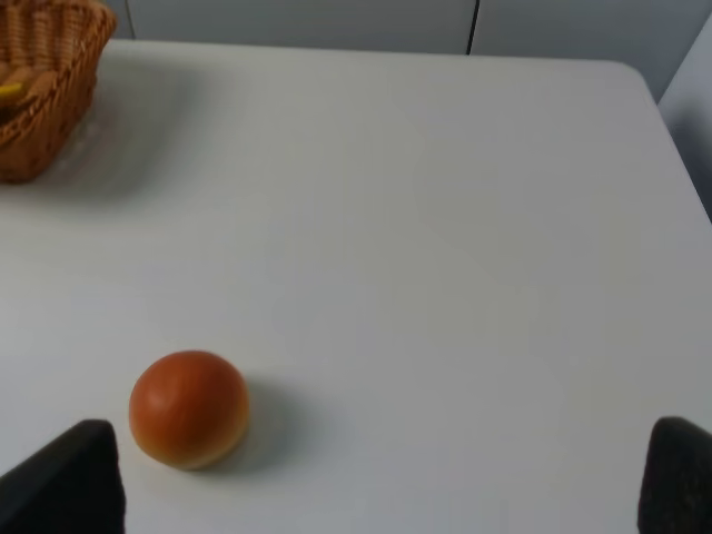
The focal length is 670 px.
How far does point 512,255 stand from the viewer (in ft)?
1.590

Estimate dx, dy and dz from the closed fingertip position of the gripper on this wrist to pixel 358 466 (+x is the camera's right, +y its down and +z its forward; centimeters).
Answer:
(-0.2, 8.0, 26.2)

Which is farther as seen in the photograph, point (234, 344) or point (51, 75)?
point (51, 75)

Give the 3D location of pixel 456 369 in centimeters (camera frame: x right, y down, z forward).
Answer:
(6.5, 6.2, 42.2)

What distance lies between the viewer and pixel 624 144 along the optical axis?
1.862ft

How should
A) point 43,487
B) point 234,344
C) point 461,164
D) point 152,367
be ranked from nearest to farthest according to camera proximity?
1. point 43,487
2. point 152,367
3. point 234,344
4. point 461,164

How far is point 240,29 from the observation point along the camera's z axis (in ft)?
2.440

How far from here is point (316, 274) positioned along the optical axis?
0.469 m

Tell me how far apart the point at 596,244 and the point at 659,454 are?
405mm

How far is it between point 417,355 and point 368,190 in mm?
153

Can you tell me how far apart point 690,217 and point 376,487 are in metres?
0.323

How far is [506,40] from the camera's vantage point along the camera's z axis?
743 mm

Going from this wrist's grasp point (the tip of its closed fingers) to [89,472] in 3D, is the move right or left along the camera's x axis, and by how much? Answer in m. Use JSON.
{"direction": "left", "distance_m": 0.046}

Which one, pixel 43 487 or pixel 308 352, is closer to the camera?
pixel 43 487

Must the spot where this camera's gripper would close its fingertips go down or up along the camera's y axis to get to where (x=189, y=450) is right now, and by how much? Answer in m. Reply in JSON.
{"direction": "down", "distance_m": 0.058}

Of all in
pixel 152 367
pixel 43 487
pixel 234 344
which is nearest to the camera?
pixel 43 487

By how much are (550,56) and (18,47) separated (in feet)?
1.769

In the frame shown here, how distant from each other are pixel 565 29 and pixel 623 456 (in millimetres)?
505

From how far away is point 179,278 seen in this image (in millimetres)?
464

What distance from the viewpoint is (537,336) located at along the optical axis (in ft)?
1.444

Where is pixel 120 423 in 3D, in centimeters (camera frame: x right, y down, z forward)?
(-13.6, 8.9, 39.5)

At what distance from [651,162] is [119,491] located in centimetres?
53.5

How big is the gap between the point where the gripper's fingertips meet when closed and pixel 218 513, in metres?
0.277

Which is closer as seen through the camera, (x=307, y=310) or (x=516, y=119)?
(x=307, y=310)

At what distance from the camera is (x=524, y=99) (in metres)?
0.604

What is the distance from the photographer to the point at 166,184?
52.3 cm

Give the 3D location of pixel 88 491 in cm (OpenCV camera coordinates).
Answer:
(-4.1, 3.4, 10.5)
